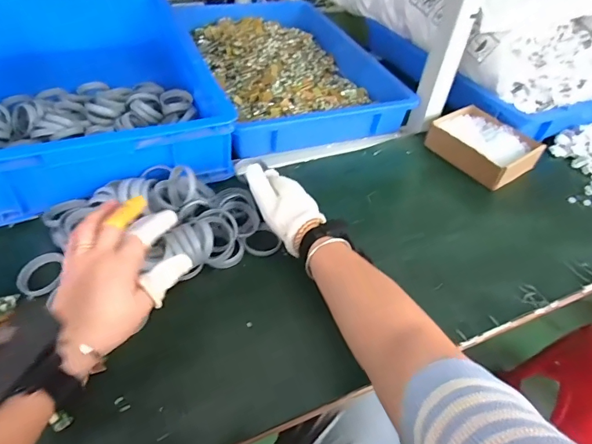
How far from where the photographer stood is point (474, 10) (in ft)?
2.275

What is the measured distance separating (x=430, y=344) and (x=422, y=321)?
0.97 inches

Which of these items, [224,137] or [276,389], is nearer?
[276,389]

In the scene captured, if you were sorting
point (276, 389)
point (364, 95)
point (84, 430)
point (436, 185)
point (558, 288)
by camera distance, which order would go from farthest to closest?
point (364, 95)
point (436, 185)
point (558, 288)
point (276, 389)
point (84, 430)

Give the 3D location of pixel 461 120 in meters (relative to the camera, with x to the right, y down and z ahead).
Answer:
(0.325, -0.198, 0.805)

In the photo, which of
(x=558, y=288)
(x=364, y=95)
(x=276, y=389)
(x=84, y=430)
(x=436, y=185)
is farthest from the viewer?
(x=364, y=95)

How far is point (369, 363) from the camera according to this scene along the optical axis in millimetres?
419

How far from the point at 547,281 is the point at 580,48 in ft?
2.077

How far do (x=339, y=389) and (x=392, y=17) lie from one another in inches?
34.31

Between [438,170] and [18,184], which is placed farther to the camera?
[438,170]

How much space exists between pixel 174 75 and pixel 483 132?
0.719 meters

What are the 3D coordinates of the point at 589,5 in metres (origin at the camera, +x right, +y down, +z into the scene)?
(0.639, -0.471, 0.893)

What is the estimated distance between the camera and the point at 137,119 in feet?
2.483

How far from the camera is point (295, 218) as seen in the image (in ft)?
1.777

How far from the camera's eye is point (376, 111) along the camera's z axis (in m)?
0.767

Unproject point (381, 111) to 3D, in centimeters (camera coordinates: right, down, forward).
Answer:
(16.1, -20.8, 76.7)

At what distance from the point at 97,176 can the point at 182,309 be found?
244mm

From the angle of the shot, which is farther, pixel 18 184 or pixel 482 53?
pixel 482 53

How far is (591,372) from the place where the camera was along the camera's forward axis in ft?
2.824

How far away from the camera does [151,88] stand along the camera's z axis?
86.9 cm

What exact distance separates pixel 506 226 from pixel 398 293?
1.153 feet

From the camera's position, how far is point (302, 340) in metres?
0.557

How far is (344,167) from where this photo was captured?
0.759 meters
